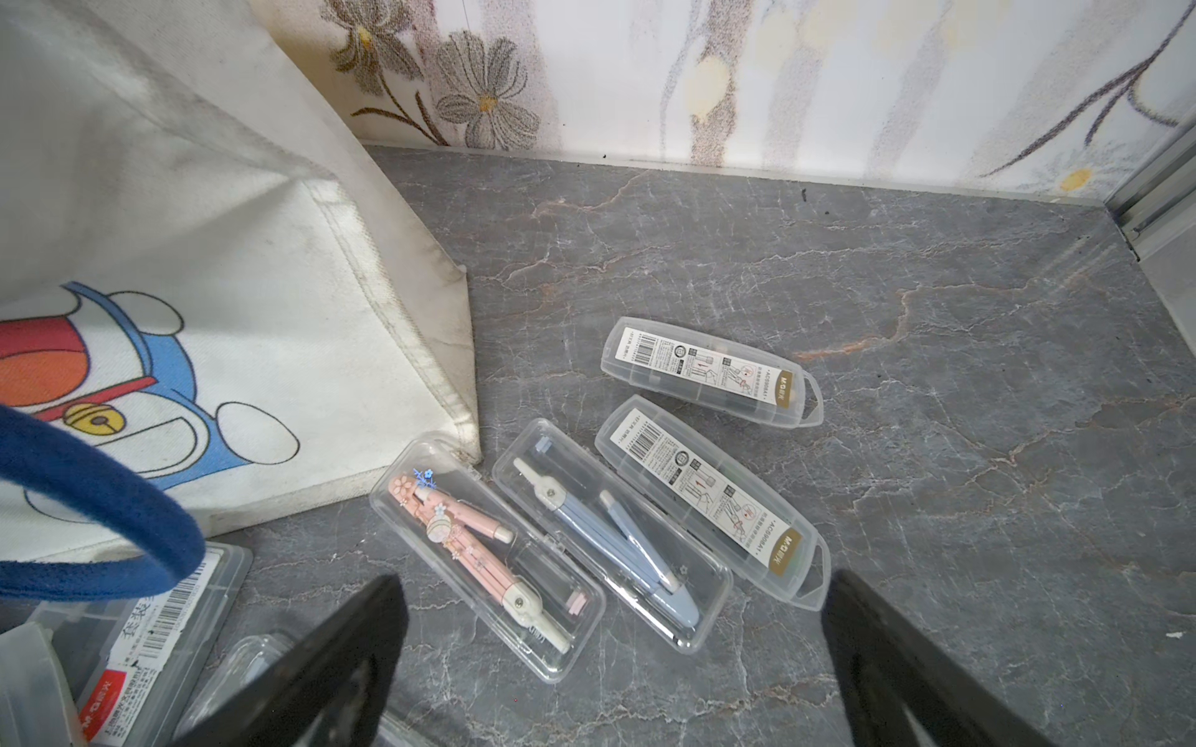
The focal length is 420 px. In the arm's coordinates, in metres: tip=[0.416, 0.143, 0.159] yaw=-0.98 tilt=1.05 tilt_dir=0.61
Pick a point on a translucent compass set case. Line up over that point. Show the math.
Translucent compass set case: at (662, 522)
Going straight down, the gripper lands at: (620, 636)
Error right in the image ≈ 0.024 m
Error up in the image ≈ 0.050 m
Image right, in the arm's axes = (cos(yaw), sin(yaw)) = (cos(-0.98), sin(-0.98)) = (0.557, -0.830)
Image up, in the arm's axes = (-sin(yaw), cos(yaw)) = (0.830, 0.557)
Move = error right × image right + error up × image up = 0.024 × (0.557, -0.830) + 0.050 × (0.830, 0.557) = (0.055, 0.008) m
Goal = tip + move = (0.416, 0.143) + (0.055, 0.008) = (0.471, 0.151) m
Length of the move = √(0.055² + 0.008²) = 0.056 m
Lined up to begin with (within 0.02 m)? 0.056 ≥ 0.02, so no
